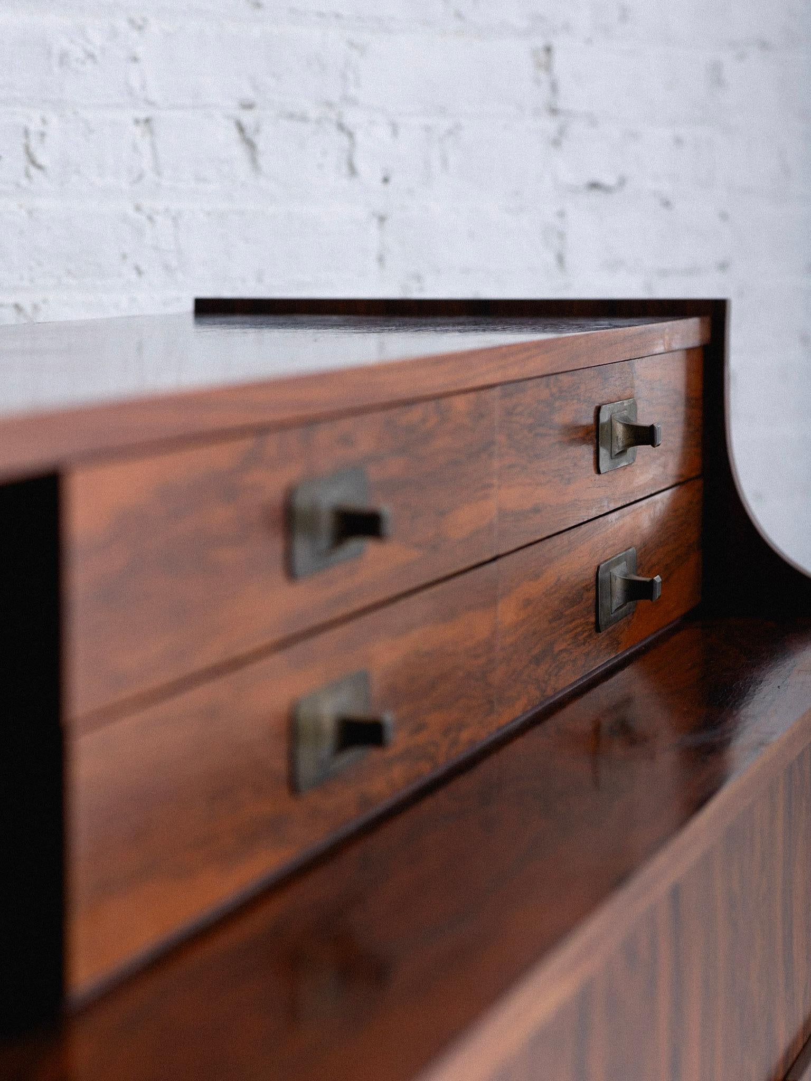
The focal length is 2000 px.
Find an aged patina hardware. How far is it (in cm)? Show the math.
Pixel: (335, 730)
Endpoints: (291, 783), (369, 685)
Size in the image = √((369 − 291)² + (783 − 685)²) = 125 px
Real size ≈ 5.1 cm
Depth = focal length × real size / size in the image = 2000 × 5.1 / 125 = 81.6 cm
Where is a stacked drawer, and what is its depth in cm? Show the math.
Pixel: (345, 620)
Endpoints: (68, 802), (700, 391)
Size in the image = √((700 − 68)² + (802 − 391)²) = 754 px
Real size ≈ 30.8 cm
Depth = focal length × real size / size in the image = 2000 × 30.8 / 754 = 81.7 cm
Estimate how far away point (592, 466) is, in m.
1.079
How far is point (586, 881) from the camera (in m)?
0.803
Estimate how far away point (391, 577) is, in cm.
86.9
